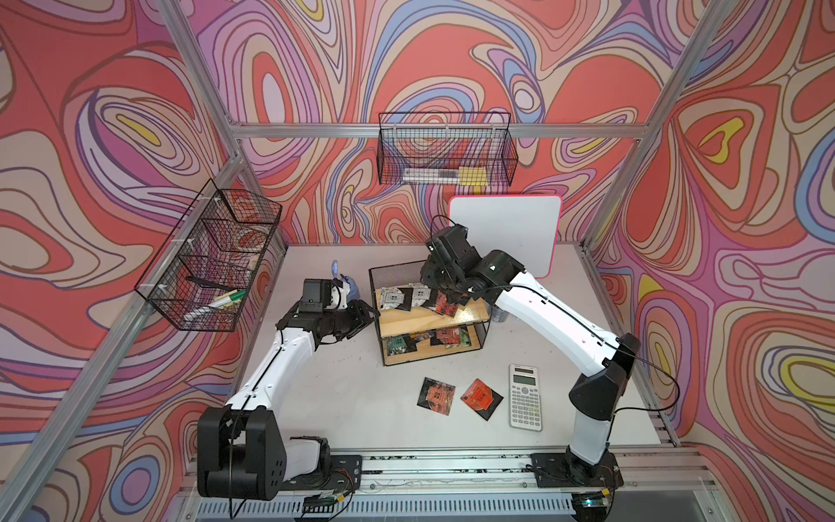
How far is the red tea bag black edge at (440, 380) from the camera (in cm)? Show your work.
Real span ≈ 8.7 cm
Opposite edges: (424, 376), (455, 385)
Span in pixels = √((455 − 424)² + (385 − 376)²) = 32 px
Focal length ≈ 320 px
Depth = focal length × real span / span in pixels = 320 × 8.7 / 32 = 87.0 cm
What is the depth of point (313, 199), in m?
1.113
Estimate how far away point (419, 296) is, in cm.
86.0
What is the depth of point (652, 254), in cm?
91.5
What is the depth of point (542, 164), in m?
1.023
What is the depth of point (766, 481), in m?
0.624
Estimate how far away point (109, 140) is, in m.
0.573
